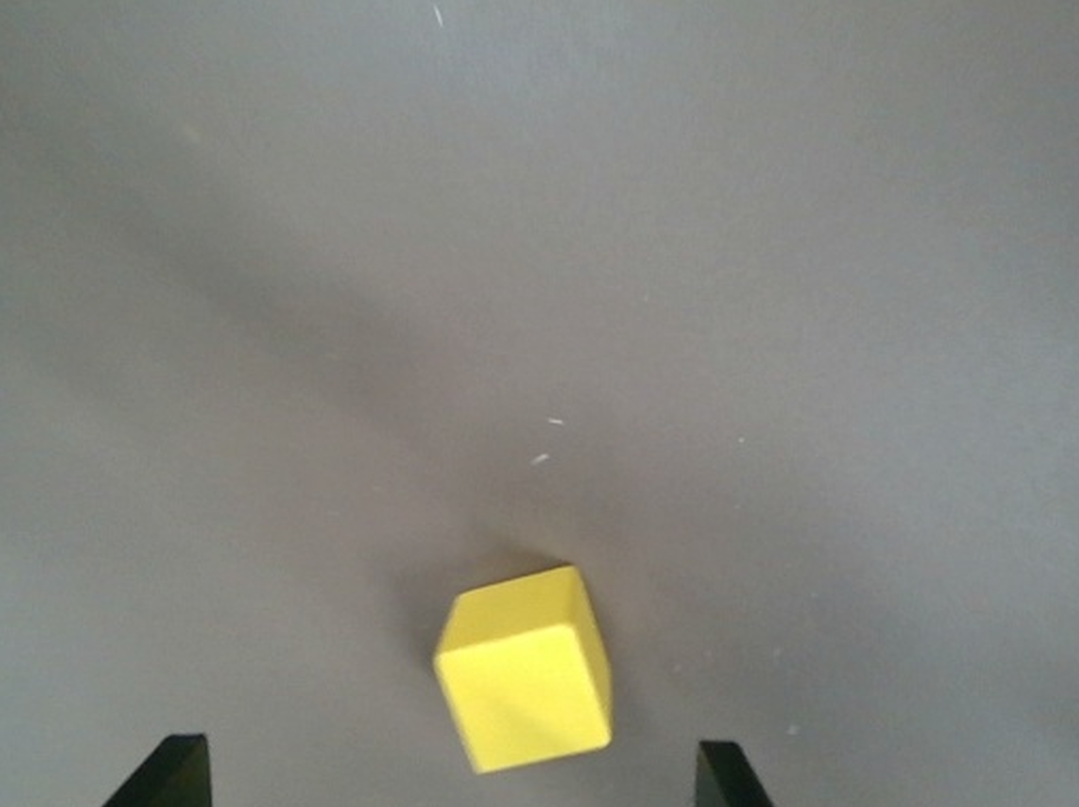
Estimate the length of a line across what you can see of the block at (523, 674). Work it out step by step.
Real span ≈ 6.4 cm
Endpoints: (499, 584), (548, 761)
Span in the image = √((548 - 499)² + (761 - 584)²) = 184 px
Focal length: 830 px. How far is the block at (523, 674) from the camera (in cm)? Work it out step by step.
Depth = focal length · real span / span in the image = 830 · 6.4 / 184 = 28.9 cm
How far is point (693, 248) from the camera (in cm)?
28.0
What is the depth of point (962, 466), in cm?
29.0
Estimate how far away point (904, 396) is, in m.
0.286
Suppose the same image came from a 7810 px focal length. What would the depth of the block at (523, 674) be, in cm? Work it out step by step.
Depth = focal length · real span / span in the image = 7810 · 6.4 / 184 = 271.7 cm
